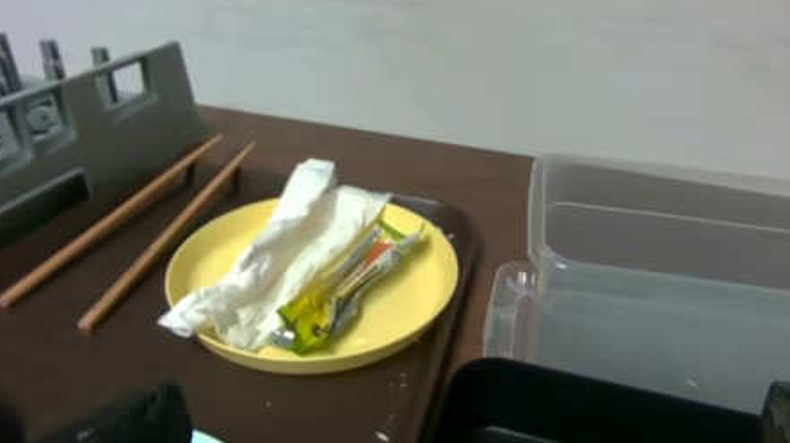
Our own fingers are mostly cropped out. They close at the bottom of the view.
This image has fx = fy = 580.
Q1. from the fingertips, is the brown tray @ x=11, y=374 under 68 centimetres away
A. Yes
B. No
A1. A

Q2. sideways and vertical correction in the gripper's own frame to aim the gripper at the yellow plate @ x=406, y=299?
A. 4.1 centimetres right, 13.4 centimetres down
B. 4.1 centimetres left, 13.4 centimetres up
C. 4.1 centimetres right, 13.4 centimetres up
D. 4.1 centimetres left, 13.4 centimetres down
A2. D

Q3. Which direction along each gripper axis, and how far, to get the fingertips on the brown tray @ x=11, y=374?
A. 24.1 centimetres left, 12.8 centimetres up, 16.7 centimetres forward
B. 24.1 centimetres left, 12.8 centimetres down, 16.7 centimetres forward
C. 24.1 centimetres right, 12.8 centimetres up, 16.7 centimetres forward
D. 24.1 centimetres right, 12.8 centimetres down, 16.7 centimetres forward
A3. B

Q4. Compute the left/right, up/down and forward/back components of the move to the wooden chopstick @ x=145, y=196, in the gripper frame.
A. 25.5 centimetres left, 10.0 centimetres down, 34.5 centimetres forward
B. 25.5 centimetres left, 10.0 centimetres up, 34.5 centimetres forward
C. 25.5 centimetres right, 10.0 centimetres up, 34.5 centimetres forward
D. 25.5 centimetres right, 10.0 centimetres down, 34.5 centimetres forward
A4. A

